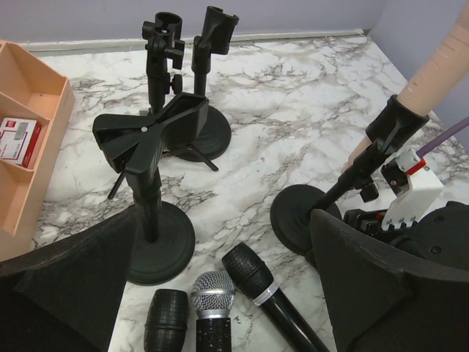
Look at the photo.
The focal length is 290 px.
Question: Is the clip stand at (133,142) positioned less than 3.9 cm from the arm's fingertips? Yes or no?
Answer: No

